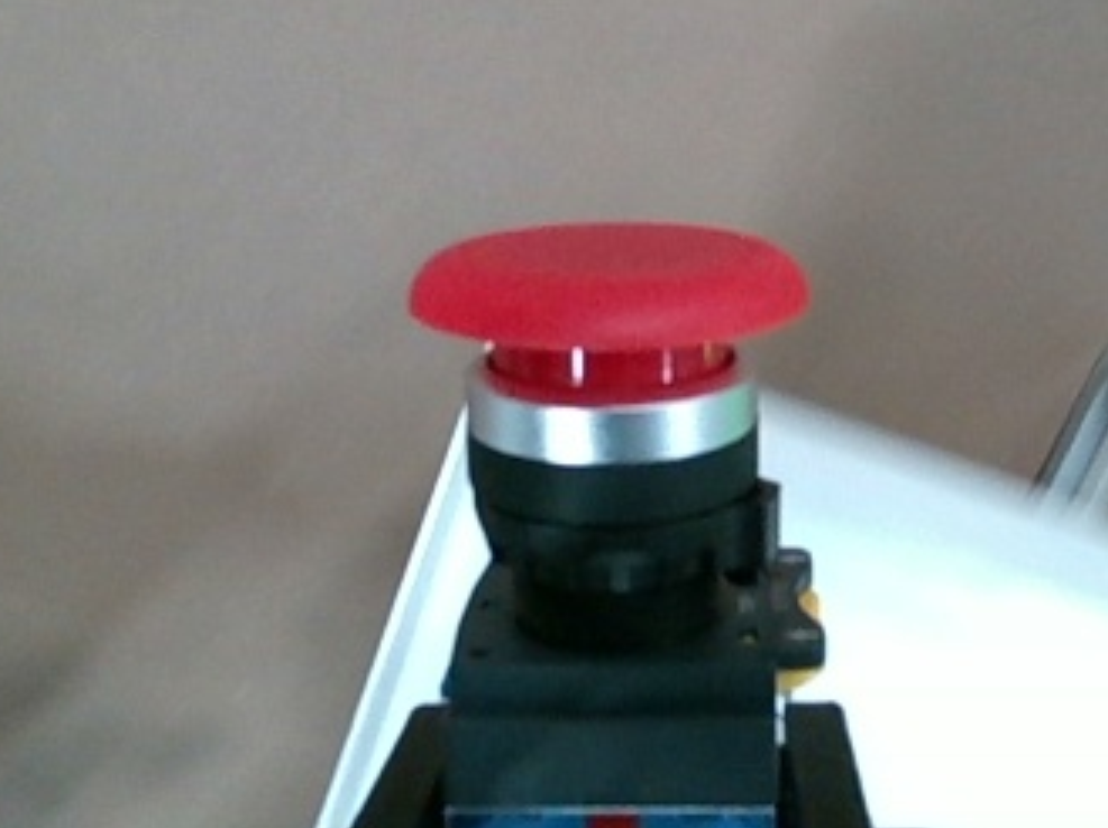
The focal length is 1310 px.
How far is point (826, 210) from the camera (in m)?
0.386
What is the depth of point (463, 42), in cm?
37.2
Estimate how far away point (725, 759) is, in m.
0.128
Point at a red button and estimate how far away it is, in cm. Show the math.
Location: (607, 284)
Endpoints: (412, 311), (799, 311)
Size in pixels = 799 - 412 = 387 px
Actual size: about 3.9 cm
Distance from the camera = focal length * actual size / size in pixels = 1310 * 3.9 / 387 = 13.2 cm
